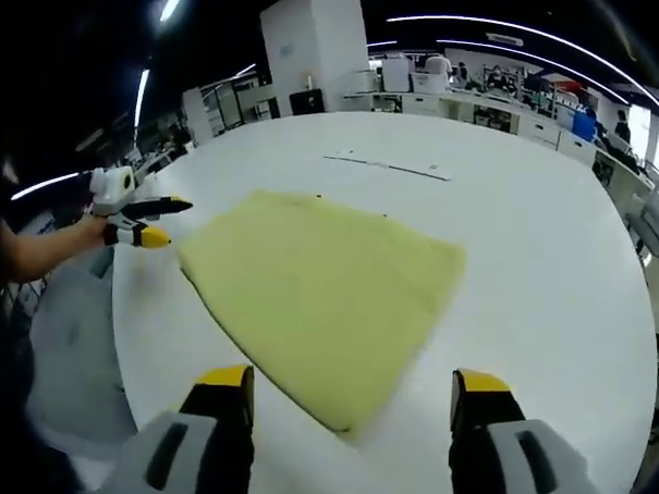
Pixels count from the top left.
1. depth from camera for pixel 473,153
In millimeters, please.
~439 mm
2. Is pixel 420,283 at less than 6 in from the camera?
No
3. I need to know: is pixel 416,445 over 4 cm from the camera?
Yes
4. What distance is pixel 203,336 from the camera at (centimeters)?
~20.2 cm
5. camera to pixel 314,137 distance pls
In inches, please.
~27.6 in
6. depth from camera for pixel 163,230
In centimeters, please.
~43.0 cm
